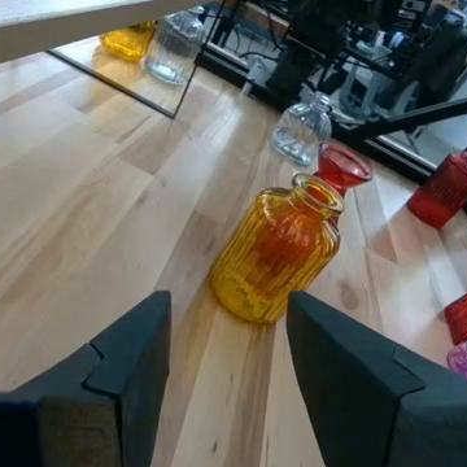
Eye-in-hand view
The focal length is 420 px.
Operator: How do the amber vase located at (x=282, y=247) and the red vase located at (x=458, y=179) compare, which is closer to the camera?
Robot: The amber vase is in front.
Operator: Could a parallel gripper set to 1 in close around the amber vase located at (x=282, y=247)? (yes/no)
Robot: no
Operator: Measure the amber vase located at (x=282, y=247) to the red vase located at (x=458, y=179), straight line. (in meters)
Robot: Looks like 0.415 m.
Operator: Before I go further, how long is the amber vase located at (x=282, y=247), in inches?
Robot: I make the amber vase located at (x=282, y=247) about 4.0 in.
